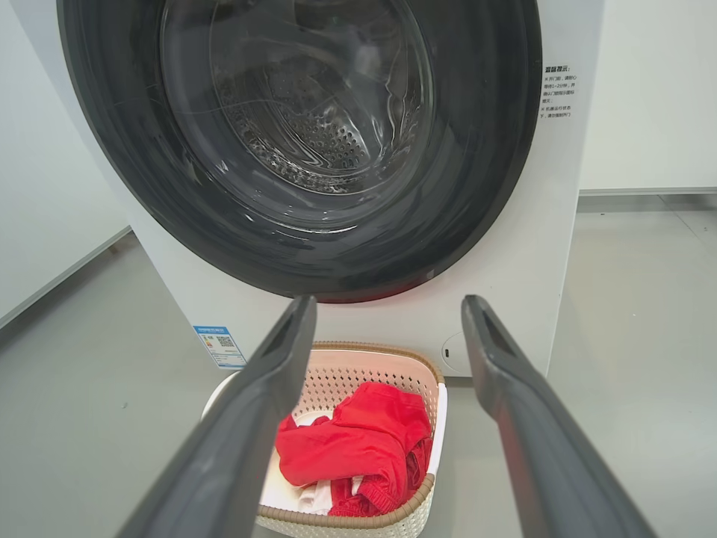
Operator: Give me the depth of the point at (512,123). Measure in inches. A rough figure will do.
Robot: About 14 inches
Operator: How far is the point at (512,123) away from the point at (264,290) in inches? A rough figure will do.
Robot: About 16 inches
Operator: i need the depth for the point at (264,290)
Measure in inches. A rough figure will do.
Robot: About 22 inches
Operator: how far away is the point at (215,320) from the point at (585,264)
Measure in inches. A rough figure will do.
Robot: About 32 inches
